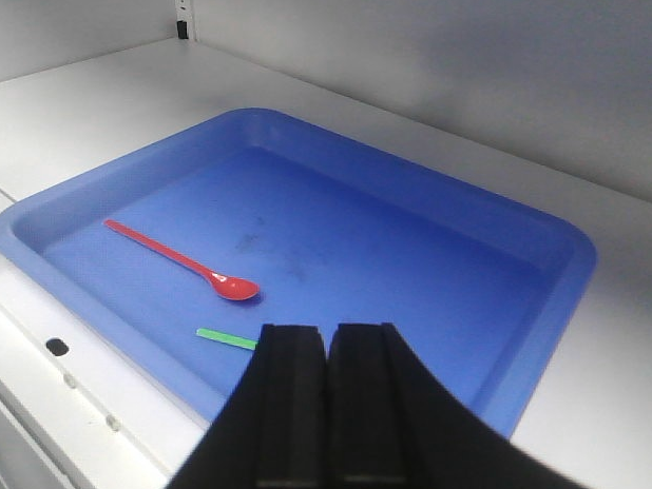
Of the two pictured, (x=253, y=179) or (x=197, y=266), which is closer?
(x=197, y=266)

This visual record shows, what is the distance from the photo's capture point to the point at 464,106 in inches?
20.59

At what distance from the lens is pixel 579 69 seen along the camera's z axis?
44.1 cm

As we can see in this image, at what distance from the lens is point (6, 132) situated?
48.7 centimetres

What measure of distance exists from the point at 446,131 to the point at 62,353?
1.362 feet

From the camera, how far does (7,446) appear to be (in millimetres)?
267

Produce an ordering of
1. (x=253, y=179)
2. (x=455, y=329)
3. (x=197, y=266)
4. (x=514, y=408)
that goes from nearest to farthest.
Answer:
(x=514, y=408), (x=455, y=329), (x=197, y=266), (x=253, y=179)

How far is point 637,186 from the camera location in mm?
457

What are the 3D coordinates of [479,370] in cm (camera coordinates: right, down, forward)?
(8.5, 7.0, 29.4)

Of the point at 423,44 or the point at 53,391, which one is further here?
the point at 423,44

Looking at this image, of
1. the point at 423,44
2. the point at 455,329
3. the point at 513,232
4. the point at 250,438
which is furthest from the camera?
the point at 423,44

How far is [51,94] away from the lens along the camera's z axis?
56.0 cm

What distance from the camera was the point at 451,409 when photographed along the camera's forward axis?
85mm

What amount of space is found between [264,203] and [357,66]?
25.3 cm

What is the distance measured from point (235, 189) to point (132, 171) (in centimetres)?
8.0

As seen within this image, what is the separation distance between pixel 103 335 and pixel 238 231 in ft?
0.450

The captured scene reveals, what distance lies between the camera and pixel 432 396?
0.089m

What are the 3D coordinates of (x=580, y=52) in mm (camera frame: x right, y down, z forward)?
(214, -162, 435)

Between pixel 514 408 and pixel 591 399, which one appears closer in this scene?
pixel 514 408

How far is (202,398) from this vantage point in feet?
0.786

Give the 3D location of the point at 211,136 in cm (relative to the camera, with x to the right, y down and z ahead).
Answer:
(-9.9, -9.4, 44.9)

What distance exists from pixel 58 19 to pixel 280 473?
672 millimetres

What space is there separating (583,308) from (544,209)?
0.383 ft
